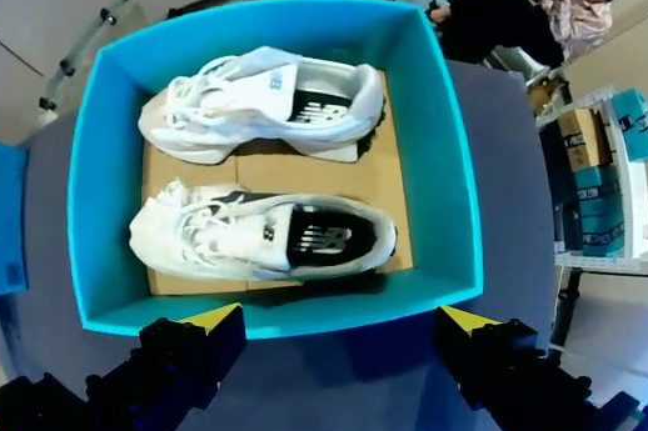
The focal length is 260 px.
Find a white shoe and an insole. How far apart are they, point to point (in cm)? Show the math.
White shoe: at (268, 93), depth ≈ 21.3 cm
Insole: at (327, 236), depth ≈ 21.3 cm
Gap across the image ≈ 13.8 cm
Depth gap = 21.3 − 21.3 = 0.0 cm
Straight-line distance = √(gap across the image² + depth gap²) = √(13.8² + 0.0²) = 13.8 cm
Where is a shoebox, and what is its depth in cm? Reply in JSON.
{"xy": [413, 174], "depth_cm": 30.2}
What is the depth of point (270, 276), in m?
0.202
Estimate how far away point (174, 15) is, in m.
0.788
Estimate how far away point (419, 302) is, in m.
0.188
